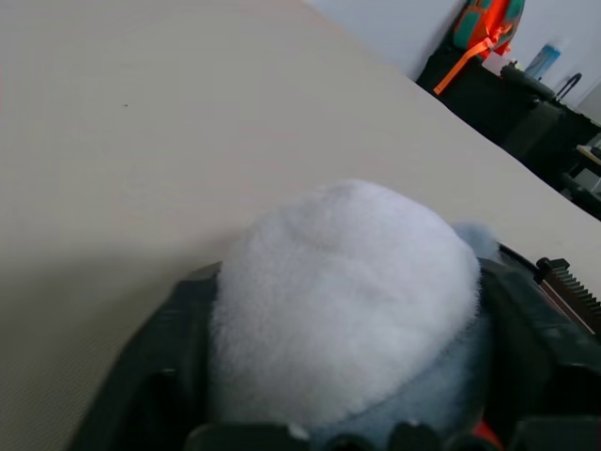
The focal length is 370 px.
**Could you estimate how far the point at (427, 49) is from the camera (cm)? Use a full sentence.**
The depth of the point at (427, 49) is 103.3 cm.

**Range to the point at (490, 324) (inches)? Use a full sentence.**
In this image, the depth of the point at (490, 324) is roughly 3.0 in.

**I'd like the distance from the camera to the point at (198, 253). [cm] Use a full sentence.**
The z-distance from the camera to the point at (198, 253) is 13.0 cm.

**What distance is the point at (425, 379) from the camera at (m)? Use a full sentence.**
The point at (425, 379) sits 0.063 m from the camera.

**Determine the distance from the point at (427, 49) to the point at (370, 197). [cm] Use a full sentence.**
The point at (370, 197) lies at a distance from the point at (427, 49) of about 113.3 cm.

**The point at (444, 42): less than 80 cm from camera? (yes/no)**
no

